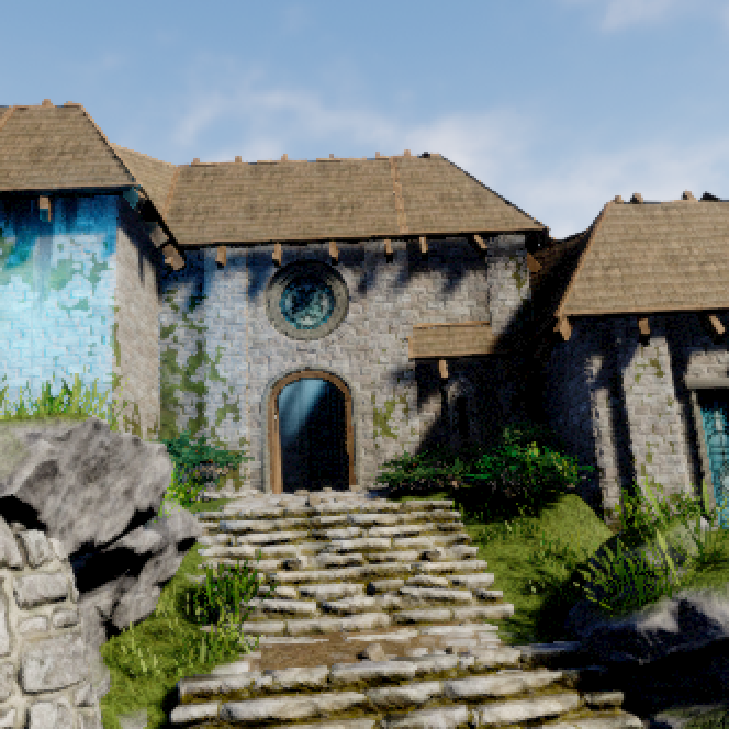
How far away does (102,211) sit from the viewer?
14151 millimetres

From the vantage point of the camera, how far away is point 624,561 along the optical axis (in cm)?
866

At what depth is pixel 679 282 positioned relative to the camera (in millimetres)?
13836

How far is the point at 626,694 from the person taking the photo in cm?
801

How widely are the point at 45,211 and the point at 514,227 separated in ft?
33.6

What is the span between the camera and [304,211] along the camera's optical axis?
1751 centimetres

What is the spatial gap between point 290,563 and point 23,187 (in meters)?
8.96

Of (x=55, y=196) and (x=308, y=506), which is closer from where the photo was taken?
(x=308, y=506)

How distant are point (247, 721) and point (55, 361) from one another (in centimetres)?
859

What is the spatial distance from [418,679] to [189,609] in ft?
11.2

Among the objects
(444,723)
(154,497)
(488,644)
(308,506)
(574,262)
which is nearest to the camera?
(154,497)

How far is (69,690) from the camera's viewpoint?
467 centimetres

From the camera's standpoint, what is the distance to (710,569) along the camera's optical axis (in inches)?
318

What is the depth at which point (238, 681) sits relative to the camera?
25.1 ft

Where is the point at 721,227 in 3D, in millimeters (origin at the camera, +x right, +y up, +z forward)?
(7822, 3017, 15194)

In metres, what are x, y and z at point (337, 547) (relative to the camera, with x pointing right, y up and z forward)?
(-0.43, -2.89, 11.18)

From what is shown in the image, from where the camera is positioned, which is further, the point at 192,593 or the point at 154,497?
the point at 192,593

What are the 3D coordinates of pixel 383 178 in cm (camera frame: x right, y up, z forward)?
(51, 495, 1862)

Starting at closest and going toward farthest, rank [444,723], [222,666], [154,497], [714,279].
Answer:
1. [154,497]
2. [444,723]
3. [222,666]
4. [714,279]

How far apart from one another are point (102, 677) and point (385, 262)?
11.4 m

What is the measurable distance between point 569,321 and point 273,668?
8286mm

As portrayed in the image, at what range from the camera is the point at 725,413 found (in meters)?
13.4

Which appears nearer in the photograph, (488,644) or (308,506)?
(488,644)
